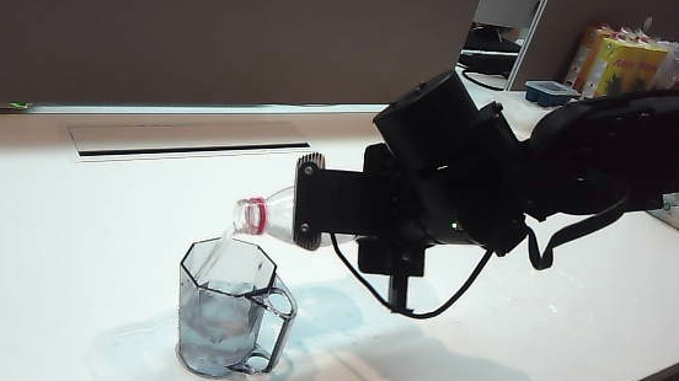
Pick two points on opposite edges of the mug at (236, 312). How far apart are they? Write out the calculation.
True size ≈ 11.8 cm
Edge pixels: (235, 371), (239, 239)
Size in pixels = √((239 - 235)² + (371 - 239)²) = 132 px
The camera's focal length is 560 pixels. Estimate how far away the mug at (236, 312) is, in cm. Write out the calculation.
Distance = focal length × true size / size in pixels = 560 × 11.8 / 132 = 50.1 cm
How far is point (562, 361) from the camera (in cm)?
62.0
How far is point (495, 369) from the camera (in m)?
0.585
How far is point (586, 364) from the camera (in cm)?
62.4
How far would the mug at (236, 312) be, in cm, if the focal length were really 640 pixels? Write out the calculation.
Distance = focal length × true size / size in pixels = 640 × 11.8 / 132 = 57.2 cm
